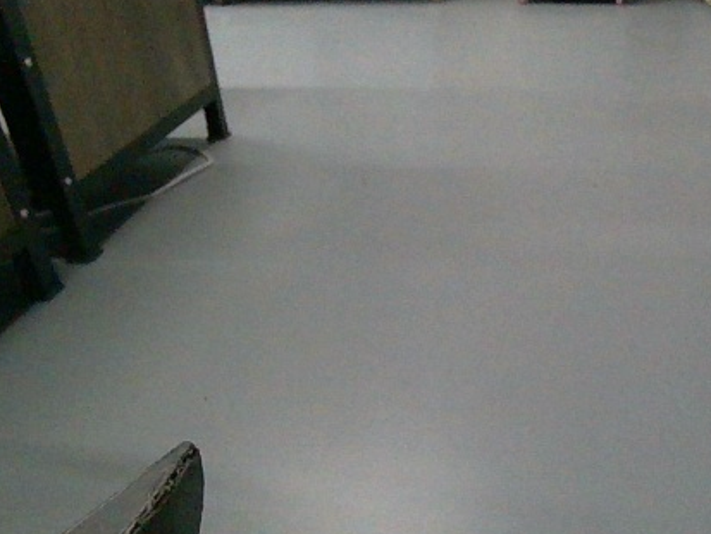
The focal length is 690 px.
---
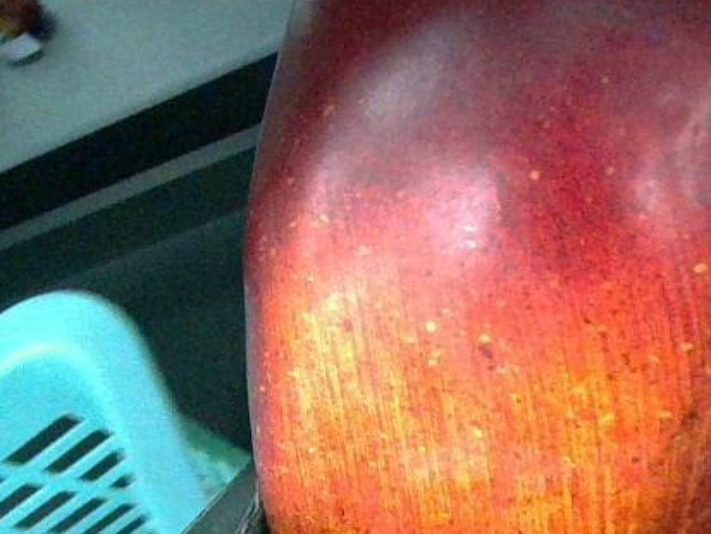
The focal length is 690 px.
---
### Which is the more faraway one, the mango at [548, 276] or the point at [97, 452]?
the point at [97, 452]

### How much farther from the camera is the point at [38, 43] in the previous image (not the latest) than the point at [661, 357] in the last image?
1128 mm

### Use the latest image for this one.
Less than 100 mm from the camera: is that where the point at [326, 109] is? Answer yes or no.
yes

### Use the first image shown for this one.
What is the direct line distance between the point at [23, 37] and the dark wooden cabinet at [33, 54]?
about 31 mm

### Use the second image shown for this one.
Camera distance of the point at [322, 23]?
about 72 mm

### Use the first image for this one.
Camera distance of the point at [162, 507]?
about 85 mm

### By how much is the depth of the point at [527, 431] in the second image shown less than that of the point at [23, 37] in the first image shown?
1087 mm

